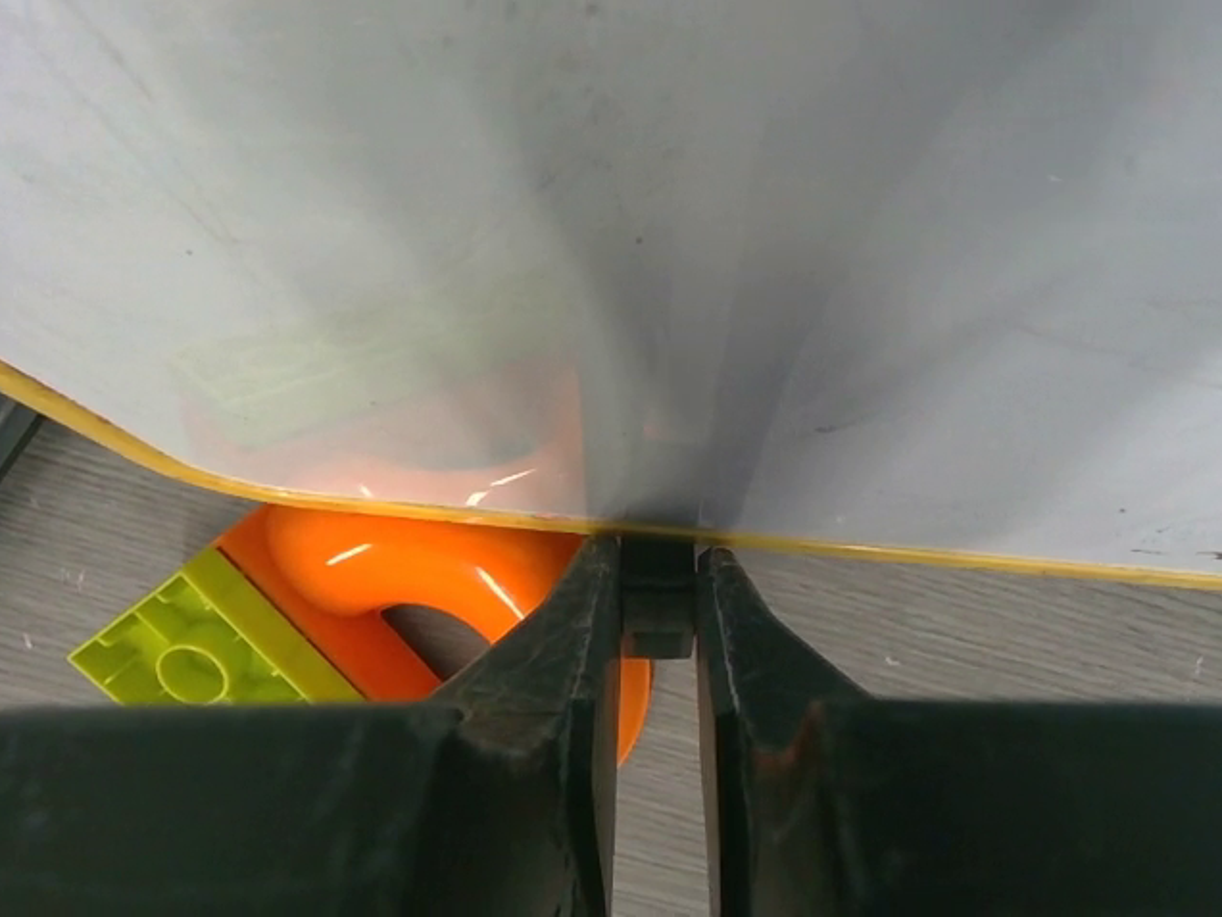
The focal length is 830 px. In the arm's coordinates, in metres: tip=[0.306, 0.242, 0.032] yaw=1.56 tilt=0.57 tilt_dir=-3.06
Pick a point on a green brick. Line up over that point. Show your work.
Green brick: pixel (183, 648)
Where the gripper would land: (662, 566)
Gap right in the image ≈ -0.084 m
Gap up in the image ≈ -0.013 m
Image right, in the arm's axes = (cos(yaw), sin(yaw)) = (cos(1.56), sin(1.56)) = (0.011, 1.000)
Image up, in the arm's axes = (-sin(yaw), cos(yaw)) = (-1.000, 0.011)
Move = gap right * image right + gap up * image up = -0.084 * (0.011, 1.000) + (-0.013) * (-1.000, 0.011) = (0.012, -0.084) m
New position = tip + move = (0.306, 0.242) + (0.012, -0.084) = (0.318, 0.158) m
Distance to move = sqrt(0.012^2 + (-0.084)^2) = 0.085 m
Lined up already (within 0.02 m)? 0.085 >= 0.02, so no
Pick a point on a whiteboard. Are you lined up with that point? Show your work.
Whiteboard: pixel (875, 225)
Where the gripper would land: (662, 566)
Gap right in the image ≈ 0.020 m
Gap up in the image ≈ 0.060 m
Image right, in the arm's axes = (cos(yaw), sin(yaw)) = (cos(1.56), sin(1.56)) = (0.011, 1.000)
Image up, in the arm's axes = (-sin(yaw), cos(yaw)) = (-1.000, 0.011)
Move = gap right * image right + gap up * image up = 0.020 * (0.011, 1.000) + 0.060 * (-1.000, 0.011) = (-0.060, 0.021) m
New position = tip + move = (0.306, 0.242) + (-0.060, 0.021) = (0.246, 0.263) m
Distance to move = sqrt((-0.060)^2 + 0.021^2) = 0.064 m
Lined up (within 0.02 m)? 0.064 >= 0.02, so no
